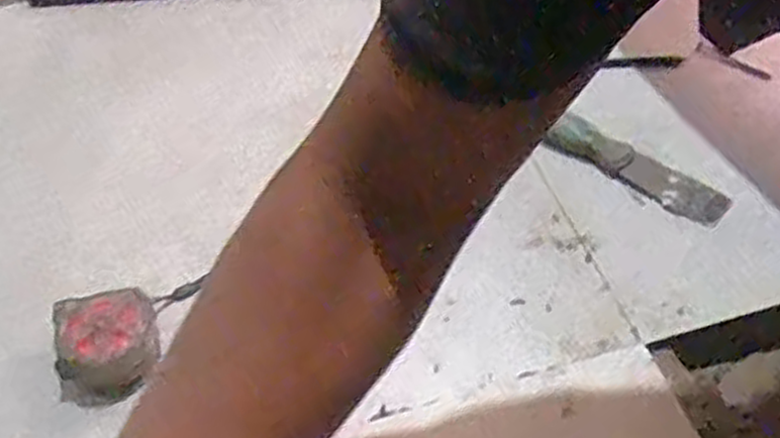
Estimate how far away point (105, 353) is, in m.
0.531
